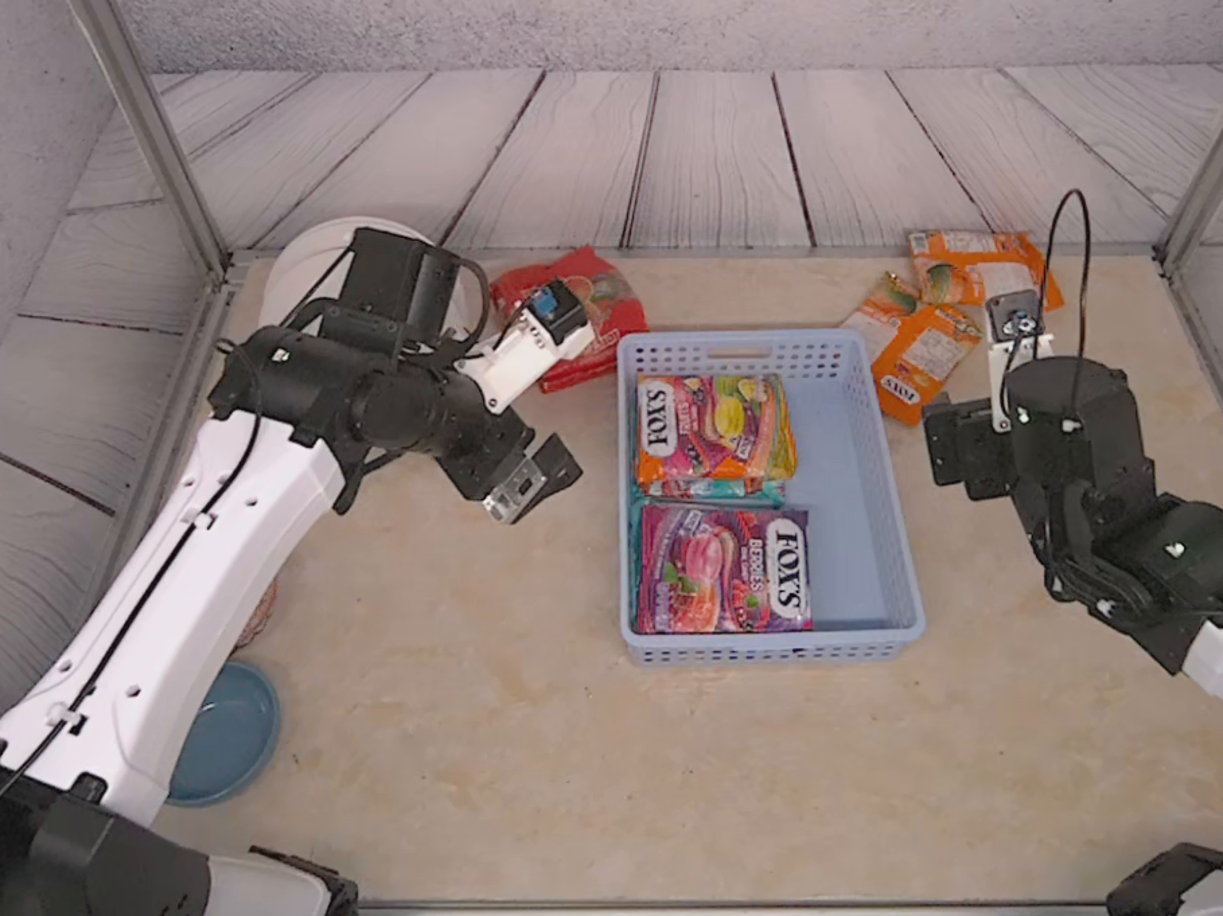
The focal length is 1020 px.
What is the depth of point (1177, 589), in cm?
52.3
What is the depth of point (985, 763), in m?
0.853
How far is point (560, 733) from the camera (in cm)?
86.8
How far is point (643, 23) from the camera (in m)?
1.035
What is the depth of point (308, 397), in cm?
51.0
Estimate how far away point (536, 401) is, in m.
1.092
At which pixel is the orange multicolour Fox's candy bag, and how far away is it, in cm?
(696, 433), 101.7 cm
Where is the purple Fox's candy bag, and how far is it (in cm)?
(700, 570), 88.3 cm
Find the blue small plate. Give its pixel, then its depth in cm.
(232, 748), 81.7 cm
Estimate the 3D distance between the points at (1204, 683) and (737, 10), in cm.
73.4
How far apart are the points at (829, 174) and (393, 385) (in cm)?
75.4
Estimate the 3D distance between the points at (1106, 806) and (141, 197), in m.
1.114
